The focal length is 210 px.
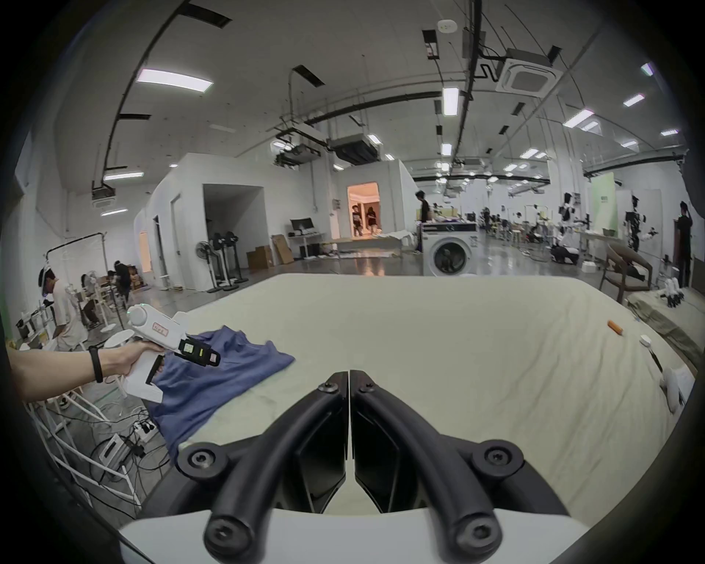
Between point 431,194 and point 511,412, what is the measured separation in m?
9.005

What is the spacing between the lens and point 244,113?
4.870 metres

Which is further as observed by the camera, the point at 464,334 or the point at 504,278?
the point at 504,278

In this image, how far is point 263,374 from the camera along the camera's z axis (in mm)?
421

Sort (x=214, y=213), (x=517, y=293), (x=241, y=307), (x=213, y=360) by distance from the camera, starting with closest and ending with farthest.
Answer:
(x=213, y=360) → (x=517, y=293) → (x=241, y=307) → (x=214, y=213)

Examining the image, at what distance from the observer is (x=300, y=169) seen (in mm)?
6680

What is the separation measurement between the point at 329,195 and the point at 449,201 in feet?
15.919

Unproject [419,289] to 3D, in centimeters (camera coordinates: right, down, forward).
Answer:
(30.3, 3.1, 92.6)

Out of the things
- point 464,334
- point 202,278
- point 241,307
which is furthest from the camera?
point 202,278

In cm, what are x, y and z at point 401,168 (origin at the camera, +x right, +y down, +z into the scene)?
(170.9, -400.1, 654.0)

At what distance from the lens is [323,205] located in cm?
687.2

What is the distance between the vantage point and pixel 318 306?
0.838 meters

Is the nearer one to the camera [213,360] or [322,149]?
[213,360]

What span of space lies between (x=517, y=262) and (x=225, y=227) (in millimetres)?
8216

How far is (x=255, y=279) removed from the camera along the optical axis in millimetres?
4310

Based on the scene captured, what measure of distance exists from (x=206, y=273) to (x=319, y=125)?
5867 millimetres

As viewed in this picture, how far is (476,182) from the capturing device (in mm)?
6856

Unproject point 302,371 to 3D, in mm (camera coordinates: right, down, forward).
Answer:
(-118, 206, 449)

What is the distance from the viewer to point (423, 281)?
3.389 feet

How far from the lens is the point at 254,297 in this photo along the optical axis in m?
1.019

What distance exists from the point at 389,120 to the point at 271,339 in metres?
9.519

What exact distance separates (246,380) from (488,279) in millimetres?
1111

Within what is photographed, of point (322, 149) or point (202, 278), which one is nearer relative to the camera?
point (202, 278)
